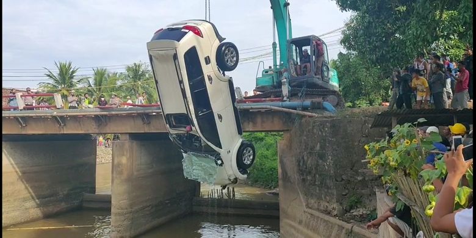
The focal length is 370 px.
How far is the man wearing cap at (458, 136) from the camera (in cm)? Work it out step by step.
Opposite edges: (457, 123), (464, 145)
Physical span ~ 26.4 cm
Span in the image = sqrt((464 - 457)**2 + (145 - 123)**2) = 23 px
Depth = focal length * physical span / span in the image = 370 * 26.4 / 23 = 424.7 cm
